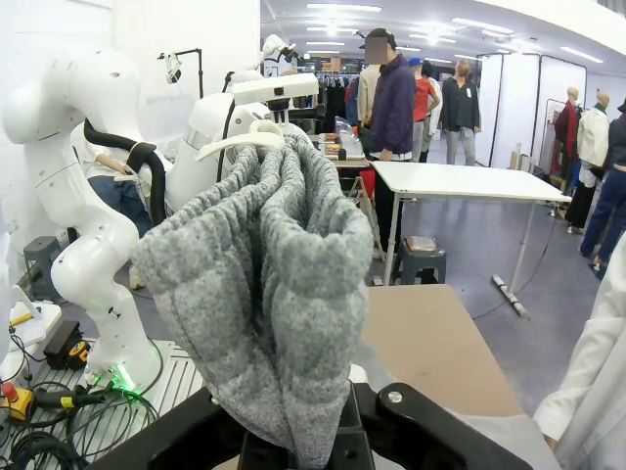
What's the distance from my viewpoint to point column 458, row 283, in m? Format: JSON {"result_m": 2.46}
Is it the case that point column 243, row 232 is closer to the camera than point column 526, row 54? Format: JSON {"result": true}
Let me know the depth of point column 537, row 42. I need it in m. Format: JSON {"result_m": 4.10}
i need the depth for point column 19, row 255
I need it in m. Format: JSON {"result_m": 2.21}
